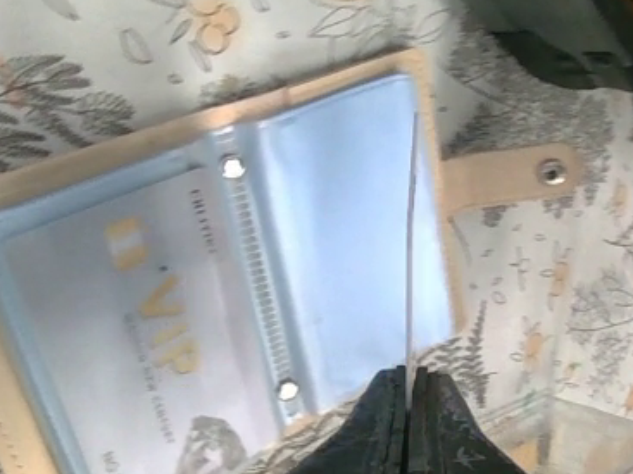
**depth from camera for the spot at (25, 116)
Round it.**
I'd estimate 7 inches.

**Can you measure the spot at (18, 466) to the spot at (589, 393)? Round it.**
They're about 12 inches apart.

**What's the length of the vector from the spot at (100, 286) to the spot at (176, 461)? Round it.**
They're about 2 inches apart.

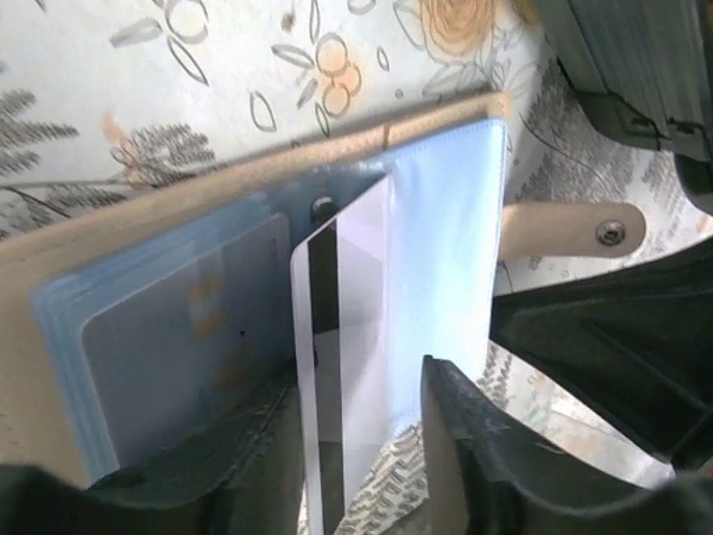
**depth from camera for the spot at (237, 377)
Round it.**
I'd estimate 5 inches.

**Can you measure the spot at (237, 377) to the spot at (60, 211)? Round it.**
They're about 2 inches apart.

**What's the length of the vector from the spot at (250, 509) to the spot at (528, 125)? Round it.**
They're about 7 inches apart.

